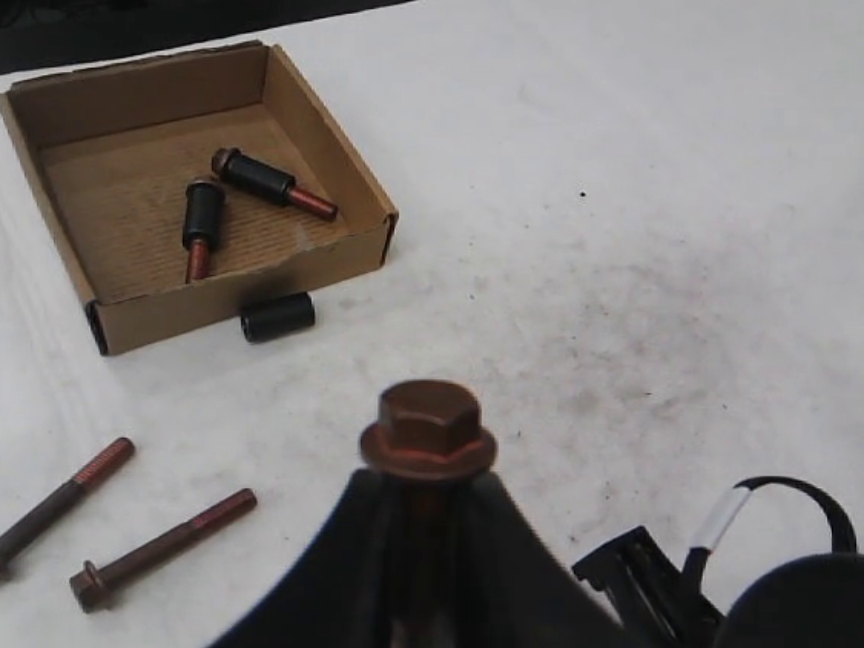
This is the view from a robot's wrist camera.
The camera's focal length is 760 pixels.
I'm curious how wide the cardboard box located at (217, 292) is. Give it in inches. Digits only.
6.1
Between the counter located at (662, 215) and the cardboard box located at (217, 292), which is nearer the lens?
cardboard box
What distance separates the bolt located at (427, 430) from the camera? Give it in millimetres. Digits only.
107
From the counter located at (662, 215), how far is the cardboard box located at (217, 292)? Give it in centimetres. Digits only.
27.8
